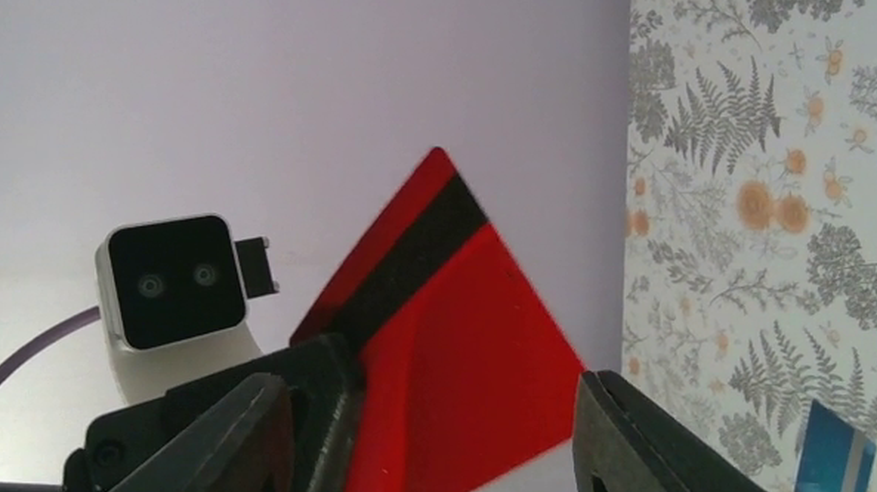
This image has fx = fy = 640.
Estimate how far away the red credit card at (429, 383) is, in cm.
12.7
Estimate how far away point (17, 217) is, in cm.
61.3
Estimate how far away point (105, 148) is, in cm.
62.4
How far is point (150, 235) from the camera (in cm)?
21.4
